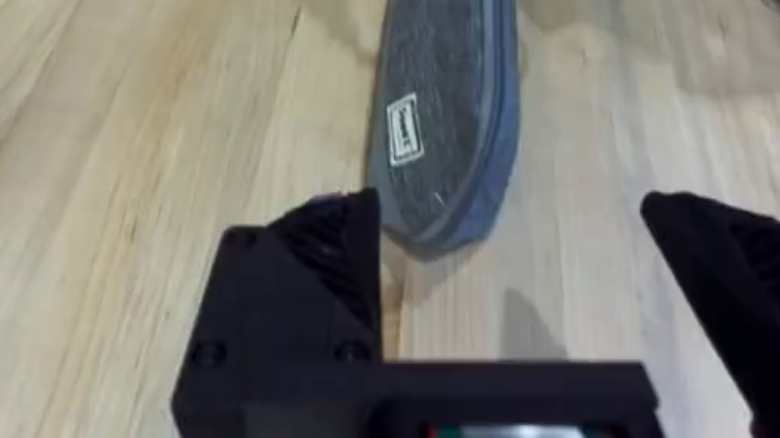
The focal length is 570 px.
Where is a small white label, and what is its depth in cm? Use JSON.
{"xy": [404, 117], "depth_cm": 30.1}
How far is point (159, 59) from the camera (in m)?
0.36
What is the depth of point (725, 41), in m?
0.46
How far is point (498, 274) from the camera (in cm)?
32.3
